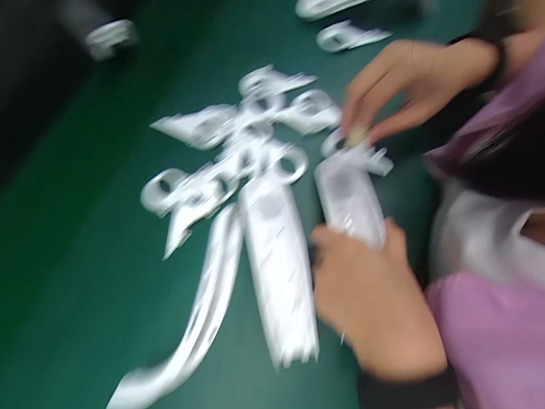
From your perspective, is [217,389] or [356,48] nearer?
[356,48]

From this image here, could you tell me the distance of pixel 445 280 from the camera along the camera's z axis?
0.699ft

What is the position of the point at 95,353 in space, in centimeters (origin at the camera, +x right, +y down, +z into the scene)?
(-43.2, 36.4, 62.9)

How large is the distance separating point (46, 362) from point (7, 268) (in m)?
0.232

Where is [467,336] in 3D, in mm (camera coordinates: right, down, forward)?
(140, 95, 185)

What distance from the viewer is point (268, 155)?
1.078 ft

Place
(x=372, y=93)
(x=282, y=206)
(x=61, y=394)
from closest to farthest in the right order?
(x=372, y=93)
(x=282, y=206)
(x=61, y=394)

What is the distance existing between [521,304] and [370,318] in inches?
3.51

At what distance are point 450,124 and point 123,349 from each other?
0.825 m

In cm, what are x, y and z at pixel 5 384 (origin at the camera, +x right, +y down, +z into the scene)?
(-56.2, 37.8, 54.1)

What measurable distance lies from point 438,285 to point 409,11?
1.309 ft

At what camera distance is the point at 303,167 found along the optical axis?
0.323m

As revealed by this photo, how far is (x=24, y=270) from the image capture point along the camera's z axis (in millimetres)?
601

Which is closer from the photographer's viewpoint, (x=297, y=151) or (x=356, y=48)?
(x=297, y=151)

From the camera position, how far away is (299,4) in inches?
14.52

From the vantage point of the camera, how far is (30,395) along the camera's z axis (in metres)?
0.552

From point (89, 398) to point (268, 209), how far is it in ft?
2.197

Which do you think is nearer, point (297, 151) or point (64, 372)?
point (297, 151)

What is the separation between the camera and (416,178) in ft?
1.102

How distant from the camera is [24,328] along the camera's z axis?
1.930 ft

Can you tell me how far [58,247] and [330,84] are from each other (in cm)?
71.4

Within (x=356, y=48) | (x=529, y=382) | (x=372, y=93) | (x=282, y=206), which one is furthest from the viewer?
(x=356, y=48)

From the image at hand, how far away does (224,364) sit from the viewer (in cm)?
67.9
